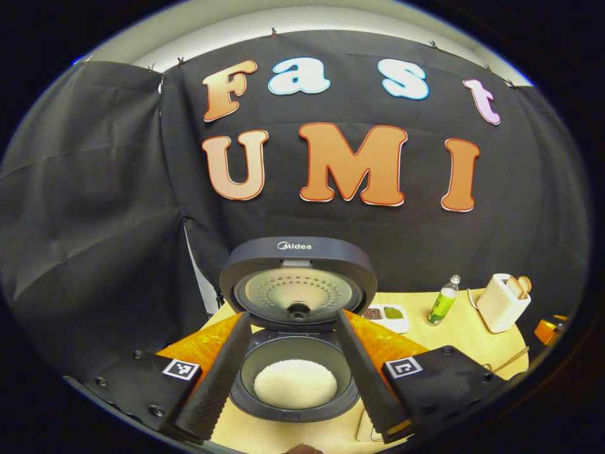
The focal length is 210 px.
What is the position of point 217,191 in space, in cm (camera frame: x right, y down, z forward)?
(-38.1, -18.4, 83.5)

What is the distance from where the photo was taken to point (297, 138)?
0.645 metres

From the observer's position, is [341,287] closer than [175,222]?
Yes

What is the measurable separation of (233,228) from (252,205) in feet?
0.596

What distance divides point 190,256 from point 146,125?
0.848m

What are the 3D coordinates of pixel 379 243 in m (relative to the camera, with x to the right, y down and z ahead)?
(0.278, 0.065, 0.684)

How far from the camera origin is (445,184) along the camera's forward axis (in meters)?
0.564

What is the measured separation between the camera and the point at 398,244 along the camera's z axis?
668mm

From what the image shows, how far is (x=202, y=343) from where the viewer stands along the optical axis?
0.278 feet

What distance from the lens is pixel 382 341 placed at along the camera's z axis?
3.74 inches

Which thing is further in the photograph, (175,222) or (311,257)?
(175,222)

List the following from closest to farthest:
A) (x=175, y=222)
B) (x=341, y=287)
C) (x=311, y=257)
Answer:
1. (x=311, y=257)
2. (x=341, y=287)
3. (x=175, y=222)

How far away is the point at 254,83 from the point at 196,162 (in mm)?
500

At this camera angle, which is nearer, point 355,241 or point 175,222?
point 355,241

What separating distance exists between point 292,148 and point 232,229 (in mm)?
491

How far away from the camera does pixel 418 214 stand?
620 millimetres

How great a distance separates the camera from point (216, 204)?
0.920 m

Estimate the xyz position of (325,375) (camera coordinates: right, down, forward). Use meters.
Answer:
(0.057, 0.356, 0.316)

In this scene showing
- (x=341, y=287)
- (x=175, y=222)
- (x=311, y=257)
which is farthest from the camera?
(x=175, y=222)

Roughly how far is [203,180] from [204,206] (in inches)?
5.95

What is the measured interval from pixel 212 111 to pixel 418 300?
1.232 meters

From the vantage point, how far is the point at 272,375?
1.034 feet

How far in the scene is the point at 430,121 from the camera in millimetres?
498
